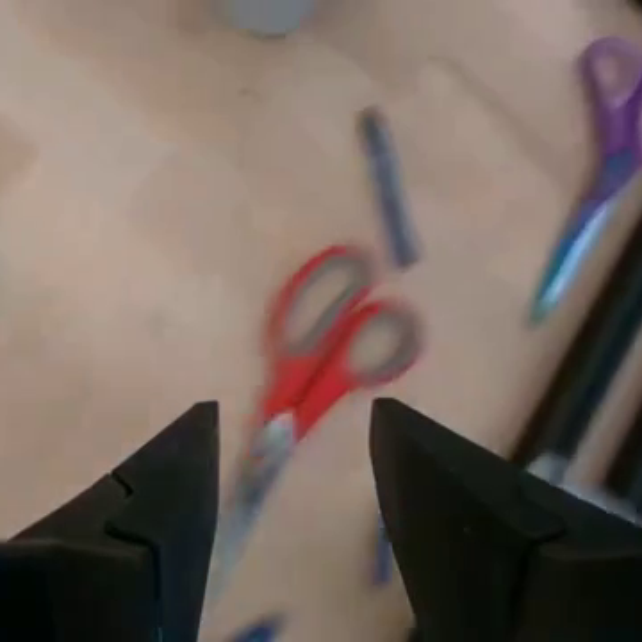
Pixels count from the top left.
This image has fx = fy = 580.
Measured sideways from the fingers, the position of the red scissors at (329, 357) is 34 millimetres right.
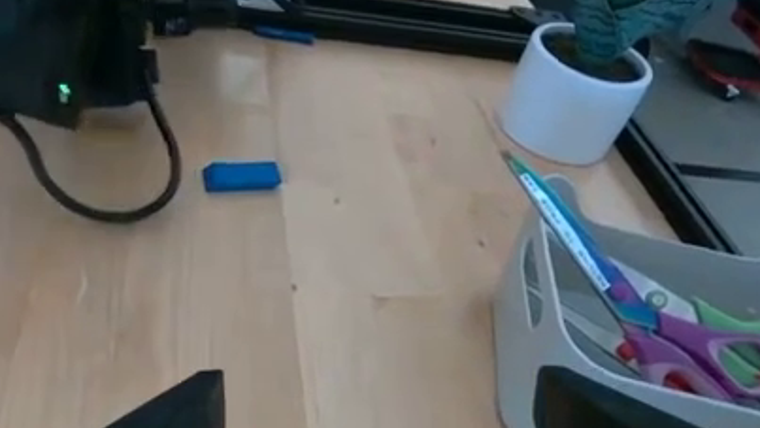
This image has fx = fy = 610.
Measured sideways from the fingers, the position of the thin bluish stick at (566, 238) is 110 millimetres right.
